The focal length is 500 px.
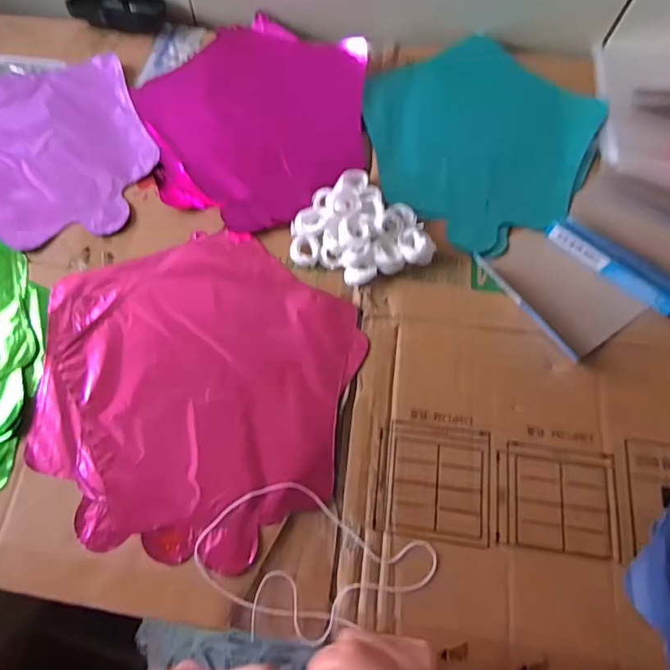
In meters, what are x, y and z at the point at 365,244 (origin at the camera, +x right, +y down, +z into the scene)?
(0.025, -0.078, 0.429)

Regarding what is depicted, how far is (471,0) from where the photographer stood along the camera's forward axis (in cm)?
60.5

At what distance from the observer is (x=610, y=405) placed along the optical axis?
1.370 ft

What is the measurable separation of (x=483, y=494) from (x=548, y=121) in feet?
1.217

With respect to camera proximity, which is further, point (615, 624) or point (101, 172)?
point (101, 172)

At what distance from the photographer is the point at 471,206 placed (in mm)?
477

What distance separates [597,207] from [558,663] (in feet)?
1.186

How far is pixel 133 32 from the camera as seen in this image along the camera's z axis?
548 millimetres

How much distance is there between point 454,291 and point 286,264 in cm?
14.7

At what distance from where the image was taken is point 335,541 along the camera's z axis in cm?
38.0

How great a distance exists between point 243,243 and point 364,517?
9.84 inches

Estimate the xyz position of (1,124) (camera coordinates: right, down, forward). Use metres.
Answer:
(-0.361, -0.228, 0.501)

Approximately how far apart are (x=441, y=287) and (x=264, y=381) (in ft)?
0.561

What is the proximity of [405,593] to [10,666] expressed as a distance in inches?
30.05

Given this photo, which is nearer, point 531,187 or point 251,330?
point 251,330

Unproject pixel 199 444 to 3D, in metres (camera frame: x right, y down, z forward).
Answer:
(-0.107, 0.084, 0.390)

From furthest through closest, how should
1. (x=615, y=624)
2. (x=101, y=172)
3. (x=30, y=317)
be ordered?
(x=101, y=172) → (x=30, y=317) → (x=615, y=624)

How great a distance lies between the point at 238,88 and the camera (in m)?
0.519

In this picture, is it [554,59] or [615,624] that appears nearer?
[615,624]

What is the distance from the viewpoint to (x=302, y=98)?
0.507m

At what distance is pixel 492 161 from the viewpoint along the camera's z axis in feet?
1.648

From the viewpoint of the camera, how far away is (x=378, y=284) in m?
0.438

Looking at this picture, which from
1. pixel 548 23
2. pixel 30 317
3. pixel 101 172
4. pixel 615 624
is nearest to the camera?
pixel 615 624
